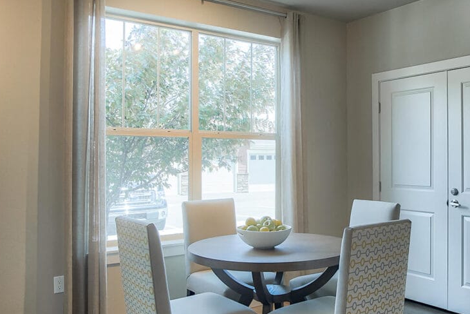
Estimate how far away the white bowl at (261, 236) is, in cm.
253.3
